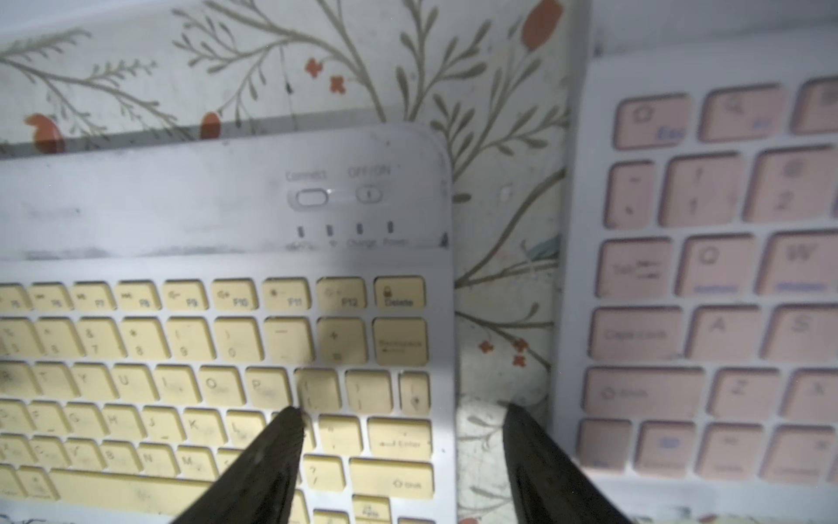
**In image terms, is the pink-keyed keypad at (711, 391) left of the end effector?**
No.

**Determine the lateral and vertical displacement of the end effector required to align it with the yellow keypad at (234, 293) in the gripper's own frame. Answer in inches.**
Left by 2.1 in and up by 1.5 in.

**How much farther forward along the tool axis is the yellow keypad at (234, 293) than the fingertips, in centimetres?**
1.2 cm.

